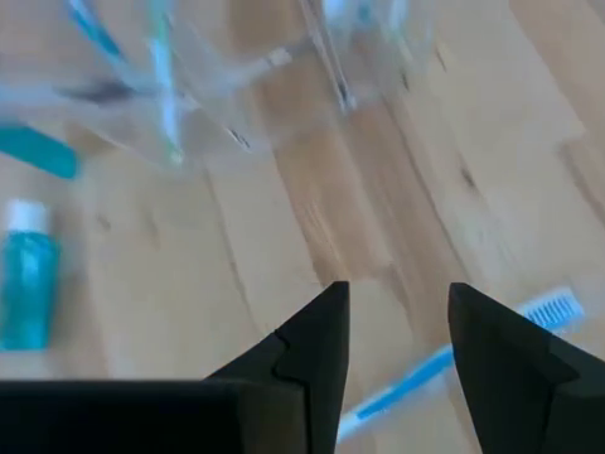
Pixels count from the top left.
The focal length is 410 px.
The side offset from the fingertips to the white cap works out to 21.9 cm left.
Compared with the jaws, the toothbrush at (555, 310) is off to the right.
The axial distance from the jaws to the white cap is 14.5 cm.
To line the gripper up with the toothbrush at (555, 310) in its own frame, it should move 8.9 cm right and 5.8 cm down.
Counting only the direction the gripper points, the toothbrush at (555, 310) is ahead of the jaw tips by 8.6 cm.
